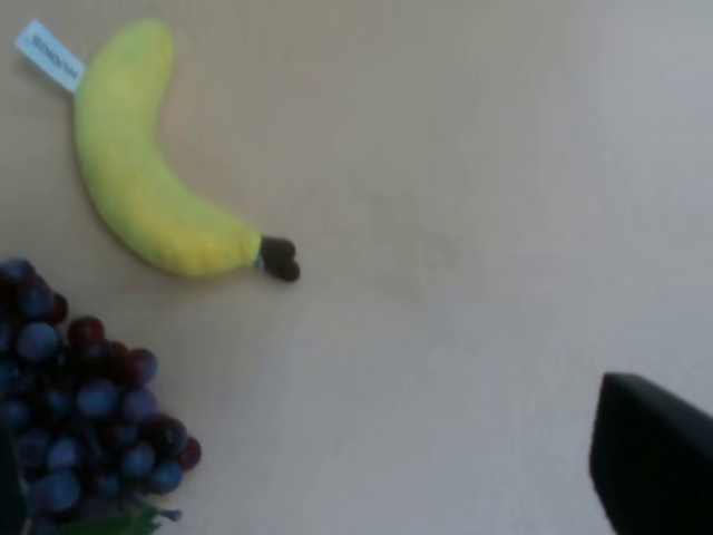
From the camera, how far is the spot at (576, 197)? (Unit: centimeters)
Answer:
43.1 cm.
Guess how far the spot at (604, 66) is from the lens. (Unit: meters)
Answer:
0.462 m.
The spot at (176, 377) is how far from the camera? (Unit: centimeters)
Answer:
37.8 cm.
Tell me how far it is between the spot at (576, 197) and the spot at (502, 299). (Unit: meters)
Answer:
0.084 m.
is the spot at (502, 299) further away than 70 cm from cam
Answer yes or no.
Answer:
No.
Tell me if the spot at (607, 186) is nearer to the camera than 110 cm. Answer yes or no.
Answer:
Yes.
